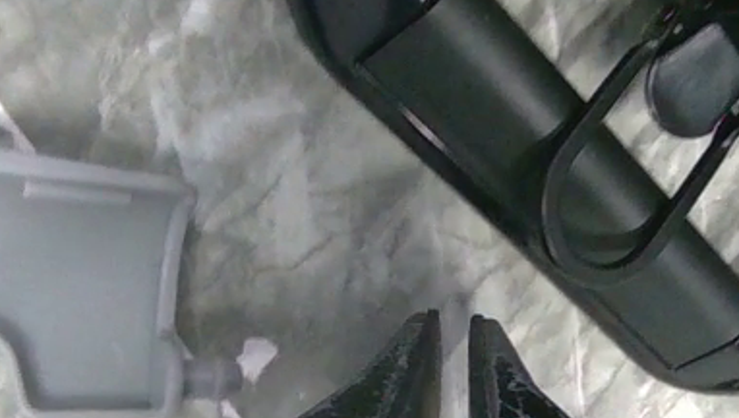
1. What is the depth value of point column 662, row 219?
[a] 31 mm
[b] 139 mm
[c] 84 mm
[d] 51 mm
[b] 139 mm
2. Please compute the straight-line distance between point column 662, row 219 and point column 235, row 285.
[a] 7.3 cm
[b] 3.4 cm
[a] 7.3 cm
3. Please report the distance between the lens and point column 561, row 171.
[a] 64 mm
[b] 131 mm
[b] 131 mm
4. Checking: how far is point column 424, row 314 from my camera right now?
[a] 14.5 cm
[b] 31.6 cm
[a] 14.5 cm
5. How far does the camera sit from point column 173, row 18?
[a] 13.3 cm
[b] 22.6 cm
[a] 13.3 cm
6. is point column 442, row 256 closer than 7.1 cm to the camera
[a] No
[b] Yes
[a] No
